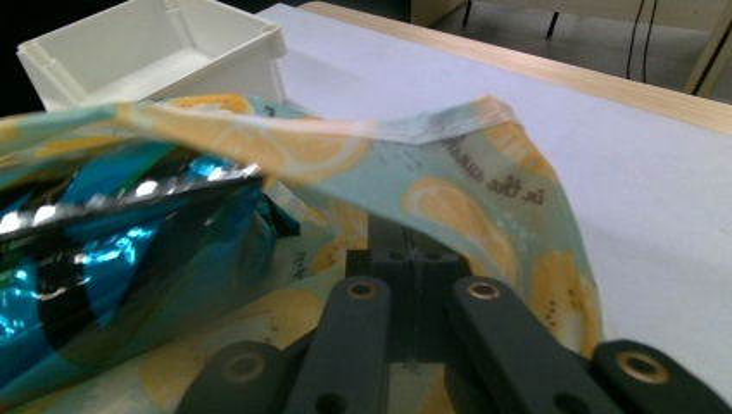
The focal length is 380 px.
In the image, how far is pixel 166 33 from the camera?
1.713ft

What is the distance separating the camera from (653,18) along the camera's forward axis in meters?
1.110

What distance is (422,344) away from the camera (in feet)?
0.262

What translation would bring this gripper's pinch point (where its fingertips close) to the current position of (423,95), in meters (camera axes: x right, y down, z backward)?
(0.047, -0.112, -0.244)

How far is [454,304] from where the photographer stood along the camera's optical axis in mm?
68

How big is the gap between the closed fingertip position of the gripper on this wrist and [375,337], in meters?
0.058

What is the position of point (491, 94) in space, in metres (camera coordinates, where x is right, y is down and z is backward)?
(0.113, -0.102, -0.338)

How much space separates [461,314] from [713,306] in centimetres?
20.4

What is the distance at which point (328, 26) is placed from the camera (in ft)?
1.655

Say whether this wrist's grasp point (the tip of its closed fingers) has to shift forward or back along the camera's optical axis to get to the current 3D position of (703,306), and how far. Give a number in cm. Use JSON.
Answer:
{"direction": "forward", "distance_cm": 7.7}

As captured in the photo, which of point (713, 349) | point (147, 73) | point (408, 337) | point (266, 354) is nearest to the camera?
point (266, 354)

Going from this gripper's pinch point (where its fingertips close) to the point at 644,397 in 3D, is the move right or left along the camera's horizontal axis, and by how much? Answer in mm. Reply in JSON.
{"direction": "right", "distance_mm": 27}

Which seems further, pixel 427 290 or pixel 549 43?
pixel 549 43

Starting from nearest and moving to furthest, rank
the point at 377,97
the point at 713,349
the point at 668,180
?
the point at 713,349, the point at 668,180, the point at 377,97

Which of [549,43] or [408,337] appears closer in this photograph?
[408,337]

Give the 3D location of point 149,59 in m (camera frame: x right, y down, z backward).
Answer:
(-0.303, -0.207, -0.523)

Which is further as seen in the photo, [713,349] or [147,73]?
[147,73]

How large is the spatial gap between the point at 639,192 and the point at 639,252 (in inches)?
1.87

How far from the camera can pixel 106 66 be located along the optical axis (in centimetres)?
49.3

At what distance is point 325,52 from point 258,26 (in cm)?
11.5

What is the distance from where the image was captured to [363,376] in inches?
1.92

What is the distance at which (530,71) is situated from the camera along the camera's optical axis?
0.369 metres

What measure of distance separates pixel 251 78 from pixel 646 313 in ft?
1.103

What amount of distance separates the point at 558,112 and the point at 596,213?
0.104m

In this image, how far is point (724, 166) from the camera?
240mm

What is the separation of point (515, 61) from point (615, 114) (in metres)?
0.134

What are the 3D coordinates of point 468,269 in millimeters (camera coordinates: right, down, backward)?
(24, 15, -87)
